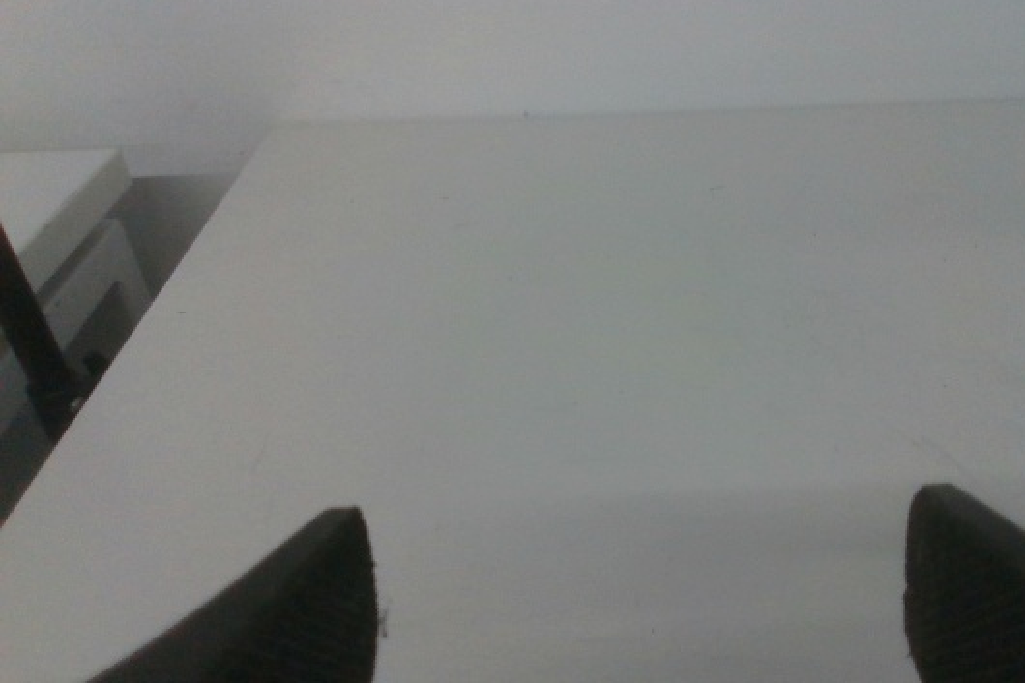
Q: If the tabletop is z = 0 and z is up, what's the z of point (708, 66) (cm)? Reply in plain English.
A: Point (708, 66) is 3.3 cm above the tabletop.
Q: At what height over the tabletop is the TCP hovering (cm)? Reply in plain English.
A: To bring its tips level with the tabletop, the hand must descend 13.3 cm.
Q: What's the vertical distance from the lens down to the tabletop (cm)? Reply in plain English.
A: The lens's height over the tabletop is 22.4 cm.
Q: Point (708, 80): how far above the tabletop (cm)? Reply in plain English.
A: Measured up from the tabletop, point (708, 80) is at 2.3 cm.
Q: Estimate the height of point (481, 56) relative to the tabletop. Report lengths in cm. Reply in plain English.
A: Relative to the tabletop, the height of point (481, 56) is 4.6 cm.
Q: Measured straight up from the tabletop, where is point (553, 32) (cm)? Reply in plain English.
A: Measured up from the tabletop, point (553, 32) is at 6.0 cm.
